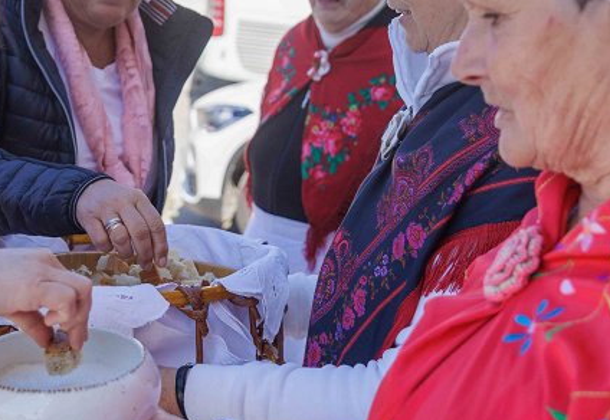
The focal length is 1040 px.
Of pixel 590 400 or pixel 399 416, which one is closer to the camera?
pixel 590 400

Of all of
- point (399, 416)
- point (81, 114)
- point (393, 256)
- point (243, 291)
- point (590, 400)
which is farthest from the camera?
point (81, 114)

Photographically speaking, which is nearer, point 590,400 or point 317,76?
point 590,400

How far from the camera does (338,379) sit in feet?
5.58

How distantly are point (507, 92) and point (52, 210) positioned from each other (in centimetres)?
118

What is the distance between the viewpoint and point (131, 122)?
8.95ft

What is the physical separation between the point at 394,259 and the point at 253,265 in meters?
0.51

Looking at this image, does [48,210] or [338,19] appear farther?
[338,19]

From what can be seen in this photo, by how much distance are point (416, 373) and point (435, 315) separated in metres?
0.09

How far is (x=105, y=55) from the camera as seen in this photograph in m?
2.79

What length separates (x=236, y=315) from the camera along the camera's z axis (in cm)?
214

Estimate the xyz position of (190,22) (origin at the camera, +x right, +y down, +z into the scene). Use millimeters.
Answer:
(-324, -535, 2918)

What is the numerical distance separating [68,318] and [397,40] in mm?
1018

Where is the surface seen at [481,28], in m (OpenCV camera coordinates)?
(0.22, -0.23, 1.32)

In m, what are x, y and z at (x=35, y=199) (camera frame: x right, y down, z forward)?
(-0.58, -0.02, 2.18)

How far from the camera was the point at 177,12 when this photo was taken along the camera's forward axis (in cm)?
291

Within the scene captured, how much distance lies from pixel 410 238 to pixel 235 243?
0.80 meters

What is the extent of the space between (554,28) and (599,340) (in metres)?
0.35

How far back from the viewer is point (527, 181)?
1.60 m

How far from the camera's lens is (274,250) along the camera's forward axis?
2.29 meters

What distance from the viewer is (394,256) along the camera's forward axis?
1721 millimetres

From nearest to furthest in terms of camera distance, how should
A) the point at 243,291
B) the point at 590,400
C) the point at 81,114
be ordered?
the point at 590,400 < the point at 243,291 < the point at 81,114

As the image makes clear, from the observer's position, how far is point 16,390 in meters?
1.35
